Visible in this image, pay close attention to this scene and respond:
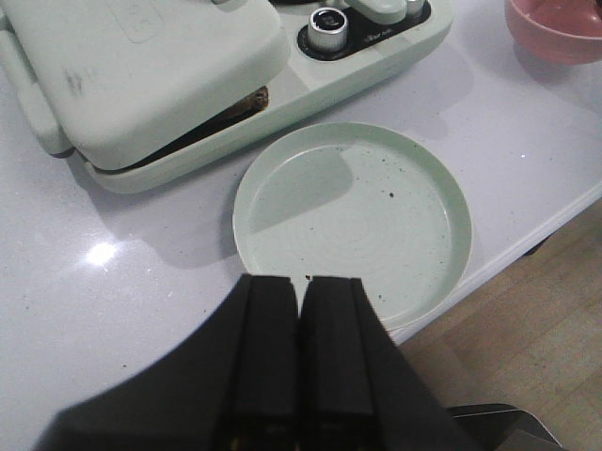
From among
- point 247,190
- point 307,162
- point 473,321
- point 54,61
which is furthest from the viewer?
point 473,321

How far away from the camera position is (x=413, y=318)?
12.79 inches

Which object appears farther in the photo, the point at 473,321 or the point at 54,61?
the point at 473,321

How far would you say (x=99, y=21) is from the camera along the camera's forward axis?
0.324m

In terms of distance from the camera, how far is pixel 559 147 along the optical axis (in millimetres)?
422

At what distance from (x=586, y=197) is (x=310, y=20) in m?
0.277

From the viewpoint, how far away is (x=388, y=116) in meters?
0.435

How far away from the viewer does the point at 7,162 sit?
397 millimetres

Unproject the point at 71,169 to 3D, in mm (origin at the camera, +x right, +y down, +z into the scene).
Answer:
(-195, -30, 395)

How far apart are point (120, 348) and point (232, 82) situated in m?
0.199

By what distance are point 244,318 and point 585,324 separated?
1.227m

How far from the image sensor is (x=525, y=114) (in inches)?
17.40

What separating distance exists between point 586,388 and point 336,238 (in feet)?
3.146

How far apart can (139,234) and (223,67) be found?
0.497 ft

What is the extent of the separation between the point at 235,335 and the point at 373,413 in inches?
1.15

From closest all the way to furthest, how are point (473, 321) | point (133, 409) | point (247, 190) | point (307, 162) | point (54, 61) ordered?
point (133, 409) → point (54, 61) → point (247, 190) → point (307, 162) → point (473, 321)

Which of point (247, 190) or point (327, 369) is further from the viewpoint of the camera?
point (247, 190)

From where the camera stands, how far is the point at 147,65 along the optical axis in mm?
306

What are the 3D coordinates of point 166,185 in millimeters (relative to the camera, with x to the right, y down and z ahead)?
(-114, -16, 389)

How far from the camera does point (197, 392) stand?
70 mm

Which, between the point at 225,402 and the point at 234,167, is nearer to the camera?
the point at 225,402

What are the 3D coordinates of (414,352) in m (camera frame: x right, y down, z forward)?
(0.254, 0.335, 1.048)

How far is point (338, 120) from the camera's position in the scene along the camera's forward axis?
430mm
